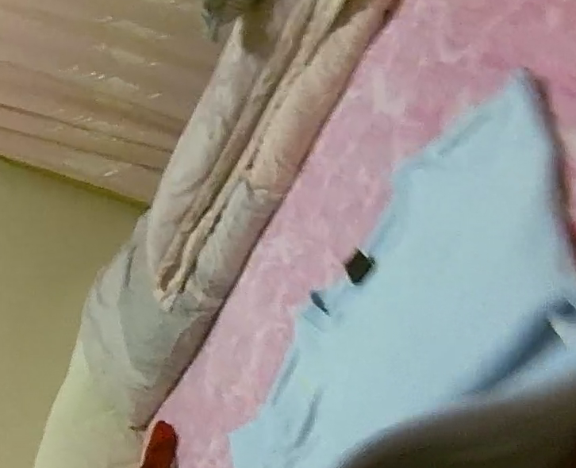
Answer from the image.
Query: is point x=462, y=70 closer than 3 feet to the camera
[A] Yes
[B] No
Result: [A]
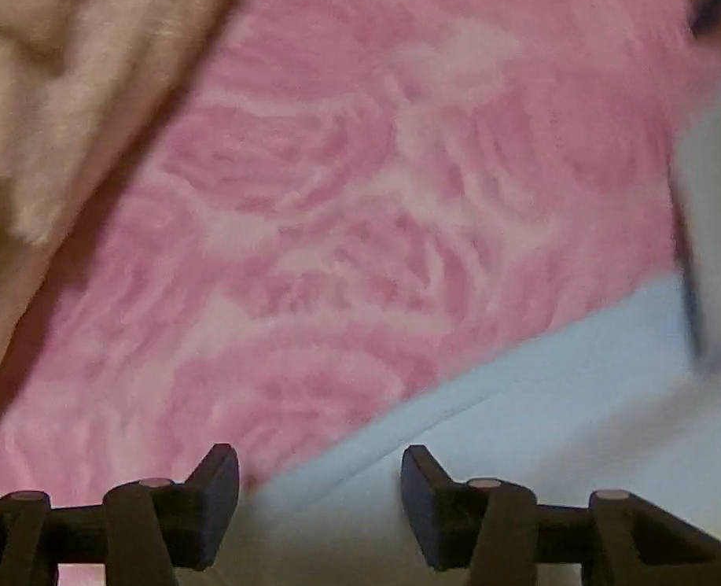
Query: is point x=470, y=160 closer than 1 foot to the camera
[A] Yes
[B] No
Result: [A]
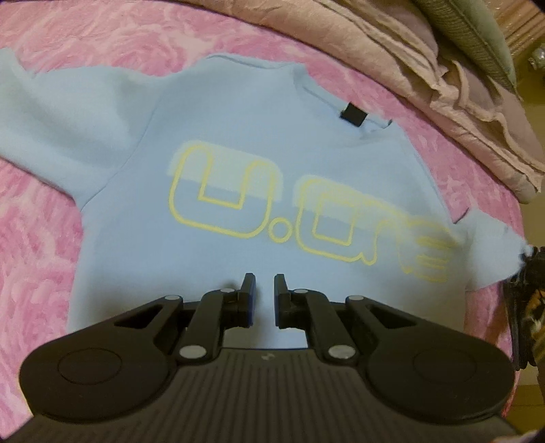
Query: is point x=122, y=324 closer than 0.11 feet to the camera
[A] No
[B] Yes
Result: [A]
